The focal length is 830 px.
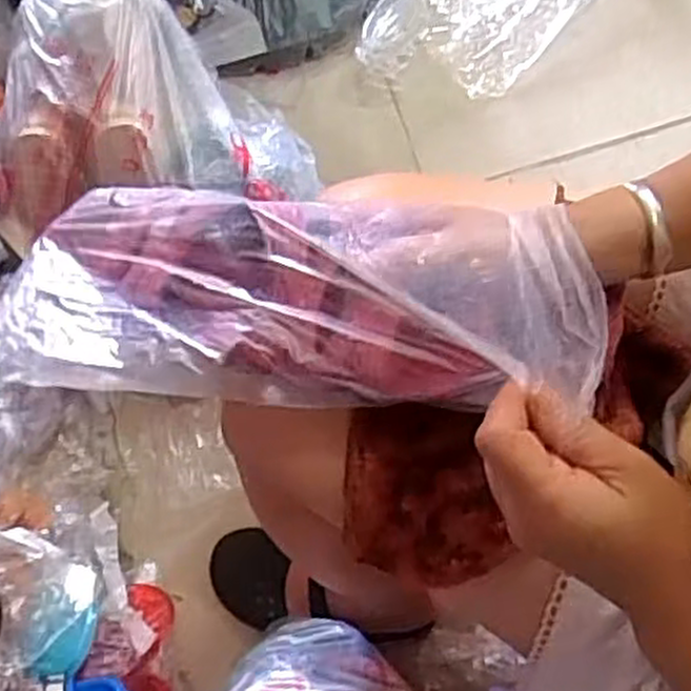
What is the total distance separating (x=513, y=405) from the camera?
1.160ft

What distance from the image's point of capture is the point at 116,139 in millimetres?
827

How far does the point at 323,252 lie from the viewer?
428mm

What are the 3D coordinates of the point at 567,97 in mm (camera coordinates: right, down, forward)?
(303, -338, 1097)

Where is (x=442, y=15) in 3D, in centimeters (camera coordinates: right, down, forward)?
(13.4, -45.9, 111.7)

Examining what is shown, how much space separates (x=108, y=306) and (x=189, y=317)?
0.210ft

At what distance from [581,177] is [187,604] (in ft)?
2.330

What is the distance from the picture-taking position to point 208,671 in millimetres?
912

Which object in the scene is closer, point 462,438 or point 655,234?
point 655,234

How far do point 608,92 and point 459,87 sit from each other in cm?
20.8

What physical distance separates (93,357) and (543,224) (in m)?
0.257

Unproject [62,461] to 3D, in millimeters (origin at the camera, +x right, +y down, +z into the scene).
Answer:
(-298, 121, 907)

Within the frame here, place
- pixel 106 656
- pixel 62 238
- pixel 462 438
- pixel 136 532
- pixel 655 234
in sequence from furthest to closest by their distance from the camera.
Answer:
pixel 136 532 → pixel 106 656 → pixel 62 238 → pixel 462 438 → pixel 655 234

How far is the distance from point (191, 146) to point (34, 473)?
1.233 feet

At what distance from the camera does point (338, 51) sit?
1114mm

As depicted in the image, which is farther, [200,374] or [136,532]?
[136,532]

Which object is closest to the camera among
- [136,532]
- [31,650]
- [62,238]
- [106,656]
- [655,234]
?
[655,234]

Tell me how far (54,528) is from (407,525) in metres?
0.450

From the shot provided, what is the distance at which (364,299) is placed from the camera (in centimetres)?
41.7

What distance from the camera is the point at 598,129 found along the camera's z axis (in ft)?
3.551

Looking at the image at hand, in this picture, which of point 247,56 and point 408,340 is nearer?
point 408,340

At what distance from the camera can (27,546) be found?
70.3cm

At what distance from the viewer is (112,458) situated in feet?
3.076
